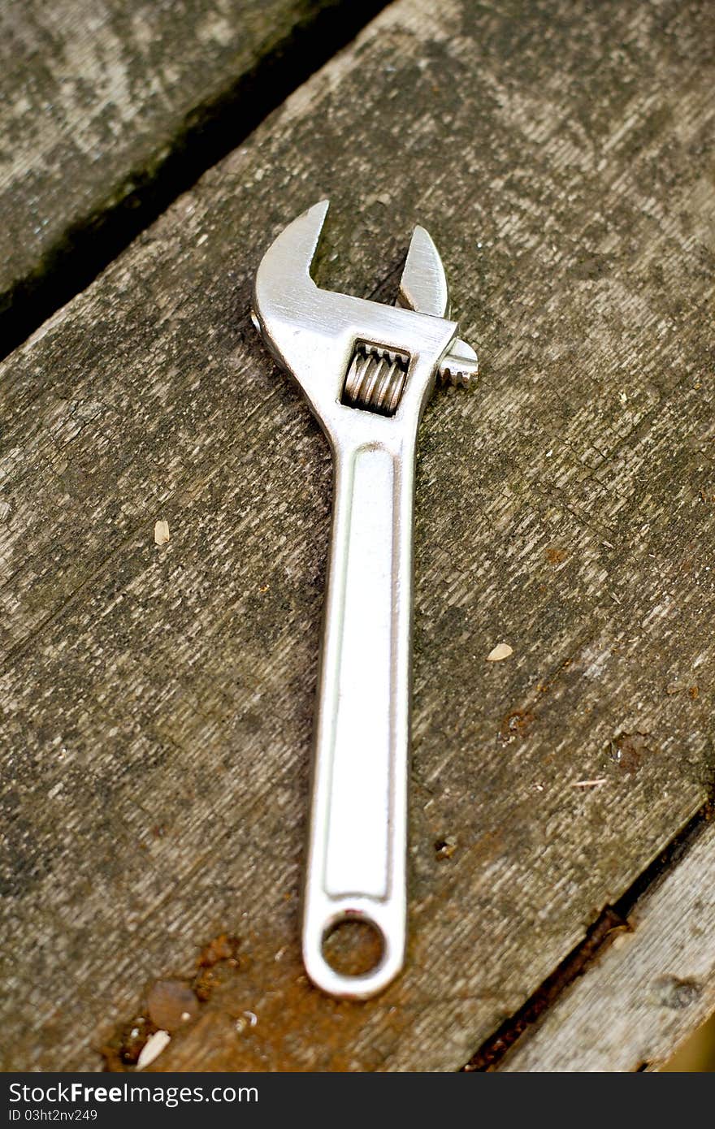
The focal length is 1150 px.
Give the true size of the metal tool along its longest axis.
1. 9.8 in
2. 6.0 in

2. 6.0 in

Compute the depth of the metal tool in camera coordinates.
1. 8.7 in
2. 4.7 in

1. 8.7 in

